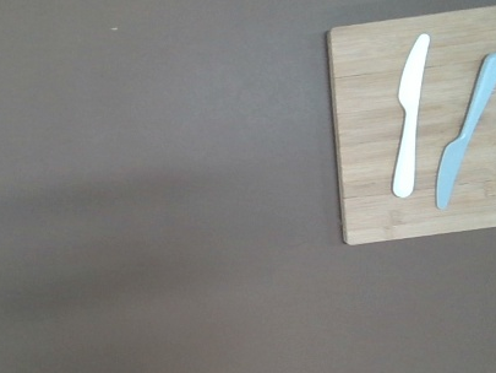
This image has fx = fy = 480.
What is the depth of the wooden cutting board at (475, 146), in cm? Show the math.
Physical size ≈ 23.7 cm
Opposite edges: (458, 11), (486, 225)
Size in pixels = √((486 - 458)² + (225 - 11)²) = 216 px
Distance = focal length · physical size / size in pixels = 480 · 23.7 / 216 = 52.7 cm
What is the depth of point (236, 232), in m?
0.550
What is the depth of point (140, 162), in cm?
53.4
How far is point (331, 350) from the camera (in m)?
0.578
